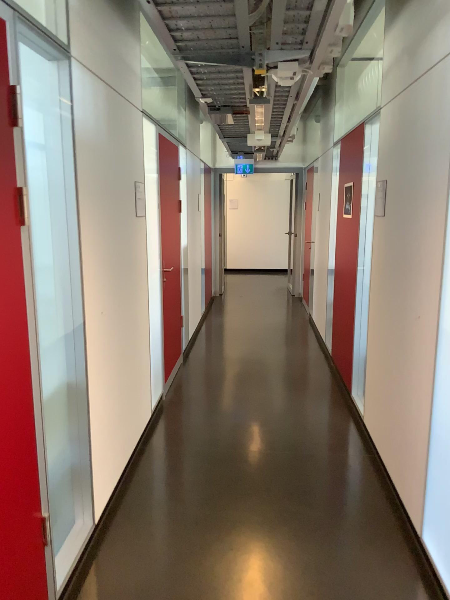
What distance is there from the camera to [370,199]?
10.6ft

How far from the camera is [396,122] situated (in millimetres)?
2652

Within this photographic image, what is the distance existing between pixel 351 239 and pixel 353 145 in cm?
75

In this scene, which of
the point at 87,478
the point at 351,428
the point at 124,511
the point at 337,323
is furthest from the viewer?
the point at 337,323

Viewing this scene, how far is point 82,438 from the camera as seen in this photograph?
223 centimetres

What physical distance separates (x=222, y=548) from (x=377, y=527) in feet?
2.55

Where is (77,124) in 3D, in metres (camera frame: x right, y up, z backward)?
(-0.62, 0.71, -2.09)

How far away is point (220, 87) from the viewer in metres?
3.26

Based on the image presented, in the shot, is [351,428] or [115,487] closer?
[115,487]

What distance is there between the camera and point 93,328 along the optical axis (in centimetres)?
231

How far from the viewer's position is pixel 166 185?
13.4 ft

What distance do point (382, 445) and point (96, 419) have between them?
5.31 ft

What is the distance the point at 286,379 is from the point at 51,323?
9.26 feet

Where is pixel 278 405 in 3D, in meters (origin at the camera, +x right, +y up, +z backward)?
(0.44, -0.89, -3.96)

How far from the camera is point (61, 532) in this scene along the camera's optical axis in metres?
1.97

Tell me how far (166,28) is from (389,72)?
134cm

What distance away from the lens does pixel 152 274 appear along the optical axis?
11.4 ft

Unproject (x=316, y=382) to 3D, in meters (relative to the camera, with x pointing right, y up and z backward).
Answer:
(0.83, -0.80, -4.49)

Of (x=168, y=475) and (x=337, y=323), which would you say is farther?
(x=337, y=323)

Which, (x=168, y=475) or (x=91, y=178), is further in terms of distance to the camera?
(x=168, y=475)

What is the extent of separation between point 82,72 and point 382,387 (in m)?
2.28

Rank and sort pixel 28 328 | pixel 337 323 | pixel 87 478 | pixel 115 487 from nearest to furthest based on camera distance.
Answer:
pixel 28 328
pixel 87 478
pixel 115 487
pixel 337 323

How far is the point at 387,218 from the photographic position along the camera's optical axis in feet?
9.41
